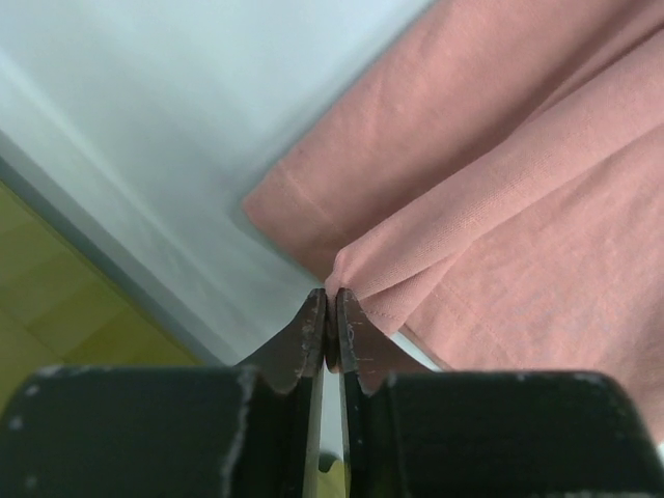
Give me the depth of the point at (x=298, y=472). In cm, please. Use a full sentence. From the lens, the point at (x=298, y=472) is about 6.6cm away.
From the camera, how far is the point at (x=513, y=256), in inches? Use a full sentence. The z-distance from the camera to the point at (x=513, y=256) is 6.4in.
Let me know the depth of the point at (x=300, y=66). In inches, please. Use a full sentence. The point at (x=300, y=66) sits 6.0in from the camera.
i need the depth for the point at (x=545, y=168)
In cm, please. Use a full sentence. The z-distance from the camera to the point at (x=545, y=168) is 14.1cm.
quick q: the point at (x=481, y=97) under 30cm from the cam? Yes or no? Yes.
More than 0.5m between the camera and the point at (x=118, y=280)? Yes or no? No.
